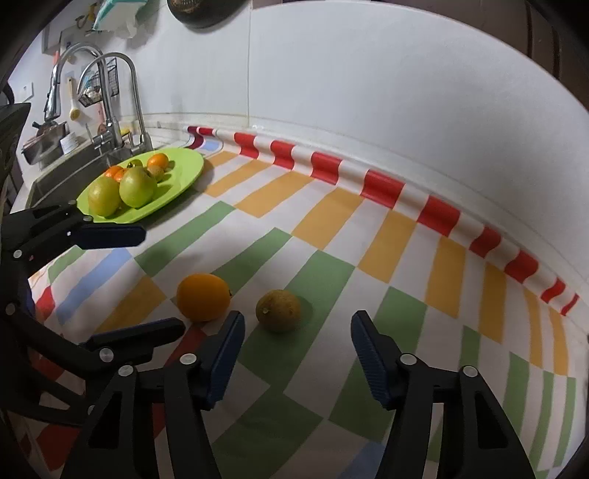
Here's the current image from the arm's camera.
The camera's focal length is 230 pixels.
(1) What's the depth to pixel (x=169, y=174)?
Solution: ~27.4 centimeters
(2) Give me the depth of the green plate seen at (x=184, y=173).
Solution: ~26.2 centimeters
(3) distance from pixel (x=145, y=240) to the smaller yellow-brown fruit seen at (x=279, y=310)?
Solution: ~16.3 centimeters
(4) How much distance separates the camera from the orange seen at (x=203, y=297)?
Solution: ~13.0 centimeters
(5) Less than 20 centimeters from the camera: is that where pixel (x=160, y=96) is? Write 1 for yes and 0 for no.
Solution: 0
